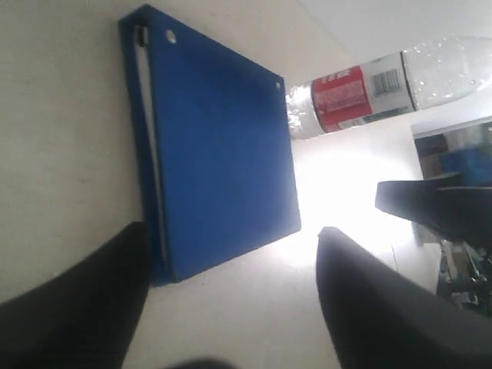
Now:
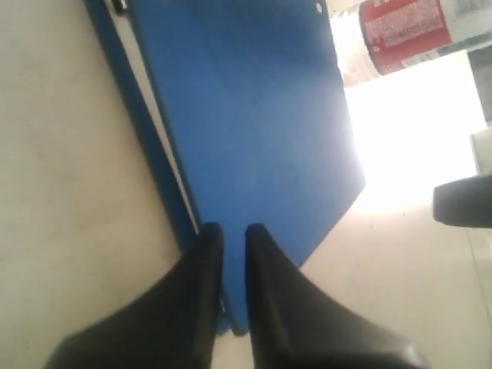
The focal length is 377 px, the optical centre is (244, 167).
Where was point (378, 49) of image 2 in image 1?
[322, 112]
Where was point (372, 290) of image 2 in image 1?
[307, 295]
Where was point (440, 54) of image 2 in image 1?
[365, 121]
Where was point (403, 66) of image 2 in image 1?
[340, 127]
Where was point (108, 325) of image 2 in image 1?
on the gripper
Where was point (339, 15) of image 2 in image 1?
[297, 86]
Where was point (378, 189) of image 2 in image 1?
[319, 222]
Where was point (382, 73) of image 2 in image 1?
[326, 131]
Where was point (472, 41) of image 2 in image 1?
[387, 114]
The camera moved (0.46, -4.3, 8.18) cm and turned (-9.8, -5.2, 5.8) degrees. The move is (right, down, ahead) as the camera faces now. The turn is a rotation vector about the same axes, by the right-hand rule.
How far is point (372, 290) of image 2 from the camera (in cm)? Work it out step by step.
Match in image 1: (307, 295)
Lens distortion: small
Without the rotation = (307, 295) rotated by (9.8, 5.2, -5.8) degrees = (349, 220)
Shift in y = 220 − 290 = -70 px
Pixels from centre = 220 − 167 = 53 px
Depth = (focal length × move down − pixels from centre × move ahead) ÷ shift = (377 × (-4.3) − 53 × 8.18) ÷ (-70) = (-1621.1 − 433.54) ÷ (-70) = -2054.64 ÷ (-70) = 29.4 cm
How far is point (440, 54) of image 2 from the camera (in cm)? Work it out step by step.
Match in image 1: (365, 121)
Lens distortion: small
Without the rotation = (365, 121) rotated by (9.8, 5.2, -5.8) degrees = (401, 36)
Shift in x = 401 − 440 = -39 px
Pixels from centre = 401 − 244 = 157 px
Depth = (focal length × move right − pixels from centre × move ahead) ÷ shift = (377 × 0.46 − 157 × 8.18) ÷ (-39) = (173.42 − 1284.26) ÷ (-39) = -1110.84 ÷ (-39) = 28.5 cm
